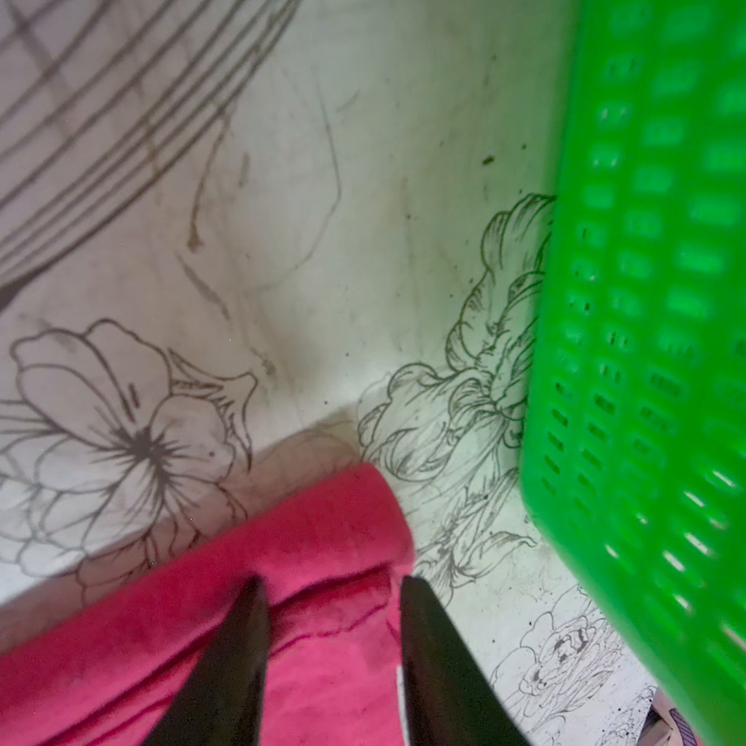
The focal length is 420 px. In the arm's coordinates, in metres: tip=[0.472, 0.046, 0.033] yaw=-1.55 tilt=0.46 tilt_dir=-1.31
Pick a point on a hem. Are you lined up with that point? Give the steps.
Hem: at (139, 646)
Going straight down, the gripper lands at: (336, 596)
Gap right in the picture ≈ -0.042 m
Gap up in the picture ≈ 0.001 m
Picture right, in the arm's axes = (cos(yaw), sin(yaw)) = (cos(-1.55), sin(-1.55)) = (0.021, -1.000)
Picture up, in the arm's axes = (-sin(yaw), cos(yaw)) = (1.000, 0.021)
Move = gap right × picture right + gap up × picture up = -0.042 × (0.021, -1.000) + 0.001 × (1.000, 0.021) = (0.000, 0.042) m
Goal = tip + move = (0.472, 0.046) + (0.000, 0.042) = (0.472, 0.088) m
Distance to move = √(0.000² + 0.042²) = 0.042 m
Lined up (within 0.02 m)? 0.042 ≥ 0.02, so no
